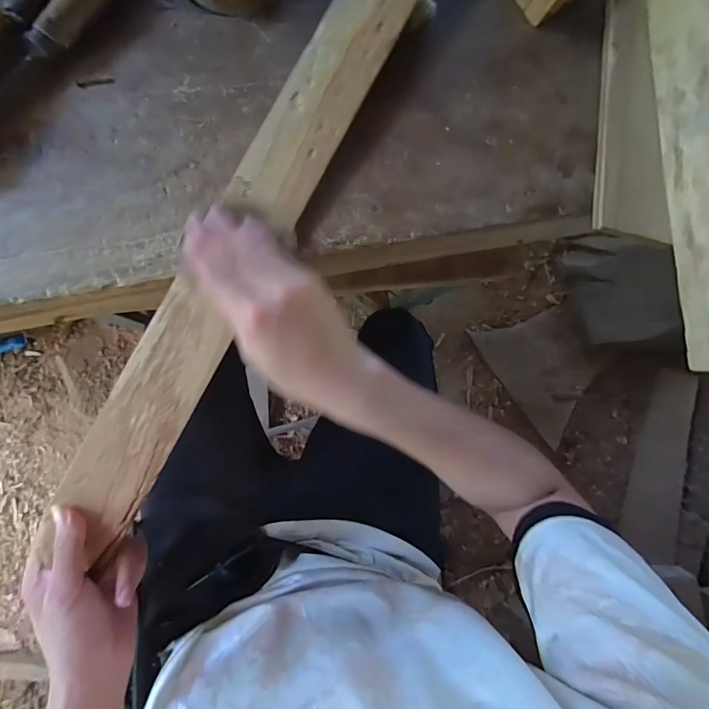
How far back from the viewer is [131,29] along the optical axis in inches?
11.85

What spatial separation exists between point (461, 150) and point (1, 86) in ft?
1.277

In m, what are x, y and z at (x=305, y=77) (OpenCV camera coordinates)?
(-0.042, -0.234, 0.313)

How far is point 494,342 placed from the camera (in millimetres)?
1181

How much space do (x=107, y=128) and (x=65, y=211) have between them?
78 mm

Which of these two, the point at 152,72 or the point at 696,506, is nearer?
the point at 152,72

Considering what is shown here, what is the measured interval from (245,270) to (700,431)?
1492 mm

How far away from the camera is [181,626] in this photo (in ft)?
1.281

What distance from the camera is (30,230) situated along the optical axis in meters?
0.288

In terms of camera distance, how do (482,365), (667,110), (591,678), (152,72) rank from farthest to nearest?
(482,365), (667,110), (152,72), (591,678)

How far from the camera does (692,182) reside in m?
0.378

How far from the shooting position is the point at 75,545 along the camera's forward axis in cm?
29.1

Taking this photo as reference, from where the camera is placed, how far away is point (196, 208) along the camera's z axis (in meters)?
0.317

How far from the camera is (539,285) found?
4.021ft

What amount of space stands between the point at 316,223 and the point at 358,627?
33.7 cm

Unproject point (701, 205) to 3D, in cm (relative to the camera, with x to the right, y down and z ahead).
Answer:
(31.0, -13.7, 37.2)

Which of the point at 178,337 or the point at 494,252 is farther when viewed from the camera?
the point at 494,252

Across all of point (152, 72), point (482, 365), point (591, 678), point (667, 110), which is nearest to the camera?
point (591, 678)

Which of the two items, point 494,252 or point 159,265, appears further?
point 494,252

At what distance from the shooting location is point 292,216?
0.322 metres

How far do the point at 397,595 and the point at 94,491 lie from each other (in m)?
0.279

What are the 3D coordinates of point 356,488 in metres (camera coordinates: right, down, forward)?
(-0.001, 0.185, 0.582)

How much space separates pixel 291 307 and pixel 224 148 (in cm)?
16.9
